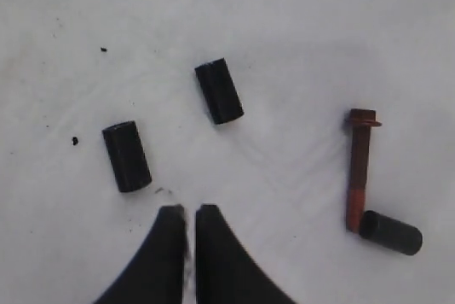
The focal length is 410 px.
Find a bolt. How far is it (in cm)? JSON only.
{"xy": [361, 120], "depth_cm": 25.2}
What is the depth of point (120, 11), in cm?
22.4
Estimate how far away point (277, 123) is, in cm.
24.9
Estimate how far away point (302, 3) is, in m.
0.25
